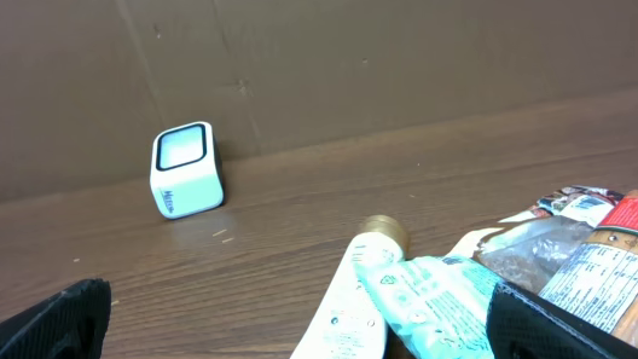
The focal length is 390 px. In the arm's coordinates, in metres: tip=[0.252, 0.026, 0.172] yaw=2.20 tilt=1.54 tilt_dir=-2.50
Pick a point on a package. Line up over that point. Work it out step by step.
Package: at (618, 285)
Spot straight below the gripper: below the image
Error right in the image ≈ 0.161 m
Error up in the image ≈ 0.106 m
Image right, in the arm's axes = (cos(yaw), sin(yaw)) = (cos(2.20), sin(2.20)) = (-0.589, 0.808)
Image up, in the arm's axes = (-sin(yaw), cos(yaw)) = (-0.808, -0.589)
Move = error right · image right + error up · image up = 0.161 · (-0.589, 0.808) + 0.106 · (-0.808, -0.589) = (-0.180, 0.068) m
Goal = tip + move = (0.252, 0.026) + (-0.180, 0.068) = (0.072, 0.094) m
Distance to move = √((-0.180)² + 0.068²) = 0.192 m
Lined up already (within 0.02 m)? 0.192 ≥ 0.02, so no
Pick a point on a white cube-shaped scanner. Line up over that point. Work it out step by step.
White cube-shaped scanner: at (185, 175)
Spot straight below the gripper: below the image
Error right in the image ≈ -0.188 m
Error up in the image ≈ 0.381 m
Image right, in the arm's axes = (cos(yaw), sin(yaw)) = (cos(2.20), sin(2.20)) = (-0.589, 0.808)
Image up, in the arm's axes = (-sin(yaw), cos(yaw)) = (-0.808, -0.589)
Move = error right · image right + error up · image up = -0.188 · (-0.589, 0.808) + 0.381 · (-0.808, -0.589) = (-0.197, -0.376) m
Goal = tip + move = (0.252, 0.026) + (-0.197, -0.376) = (0.055, -0.350) m
Distance to move = √((-0.197)² + (-0.376)²) = 0.424 m
Lined up already (within 0.02 m)? 0.424 ≥ 0.02, so no
